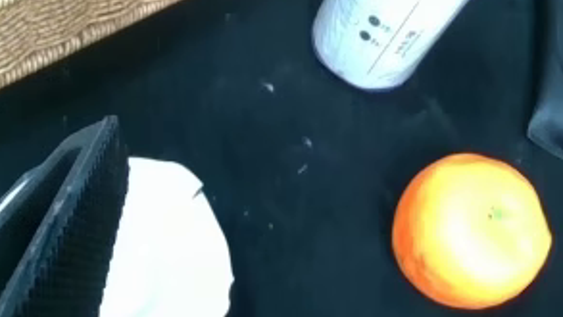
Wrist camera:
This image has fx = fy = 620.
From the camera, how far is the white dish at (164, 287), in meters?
0.255 meters.

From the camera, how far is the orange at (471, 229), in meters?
0.283 meters.

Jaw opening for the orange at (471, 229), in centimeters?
7.3 centimeters.

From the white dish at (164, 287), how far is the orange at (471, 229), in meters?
0.138 meters.

